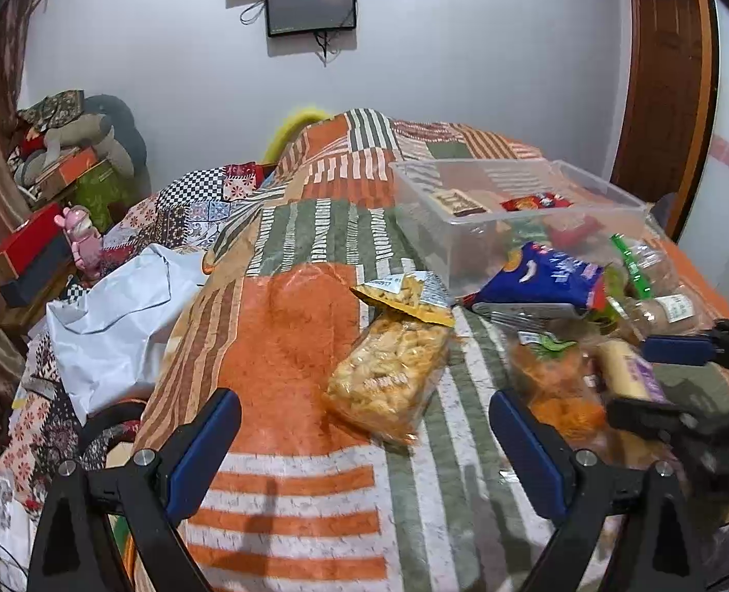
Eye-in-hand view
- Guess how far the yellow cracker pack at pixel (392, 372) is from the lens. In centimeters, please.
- 16.2 centimeters
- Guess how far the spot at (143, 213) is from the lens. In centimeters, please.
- 83.6 centimeters
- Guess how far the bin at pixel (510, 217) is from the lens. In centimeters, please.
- 20.6 centimeters
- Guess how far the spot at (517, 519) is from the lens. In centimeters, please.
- 10.9 centimeters
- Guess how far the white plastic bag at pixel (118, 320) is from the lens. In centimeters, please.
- 44.9 centimeters
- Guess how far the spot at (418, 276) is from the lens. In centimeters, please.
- 20.8 centimeters
